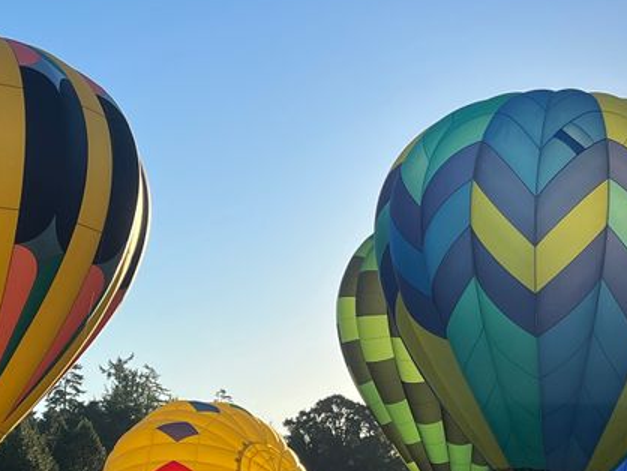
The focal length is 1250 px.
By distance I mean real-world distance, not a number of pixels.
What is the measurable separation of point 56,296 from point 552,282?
990 cm

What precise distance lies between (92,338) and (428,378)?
7.46 meters

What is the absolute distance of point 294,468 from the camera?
43241 millimetres

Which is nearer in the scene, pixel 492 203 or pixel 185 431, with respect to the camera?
pixel 492 203

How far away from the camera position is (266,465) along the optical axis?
41.5m

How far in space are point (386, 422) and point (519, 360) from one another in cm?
1237

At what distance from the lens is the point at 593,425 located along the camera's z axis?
25.0 metres

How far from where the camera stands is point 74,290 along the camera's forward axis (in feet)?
83.6

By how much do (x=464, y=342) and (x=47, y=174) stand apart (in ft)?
29.8

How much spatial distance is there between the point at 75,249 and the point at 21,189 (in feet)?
5.70

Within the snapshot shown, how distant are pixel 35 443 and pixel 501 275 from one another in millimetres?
43286

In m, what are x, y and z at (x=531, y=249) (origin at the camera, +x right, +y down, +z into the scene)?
(4.29, 0.28, 24.89)

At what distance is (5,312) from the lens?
24.3 m

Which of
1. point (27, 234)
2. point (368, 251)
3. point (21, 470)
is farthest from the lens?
point (21, 470)

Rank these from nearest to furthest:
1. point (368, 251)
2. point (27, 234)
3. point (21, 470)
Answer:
point (27, 234)
point (368, 251)
point (21, 470)

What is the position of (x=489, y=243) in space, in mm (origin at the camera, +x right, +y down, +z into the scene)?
(3523, 168, 25245)

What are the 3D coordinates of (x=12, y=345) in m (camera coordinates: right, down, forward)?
(-5.96, 2.19, 24.55)

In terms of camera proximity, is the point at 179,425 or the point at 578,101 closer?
the point at 578,101

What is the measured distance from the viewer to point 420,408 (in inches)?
1390

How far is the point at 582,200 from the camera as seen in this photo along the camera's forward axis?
25029 millimetres

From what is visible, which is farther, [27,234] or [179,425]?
[179,425]

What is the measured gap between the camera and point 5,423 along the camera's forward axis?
25.4m

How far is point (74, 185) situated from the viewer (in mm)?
25317
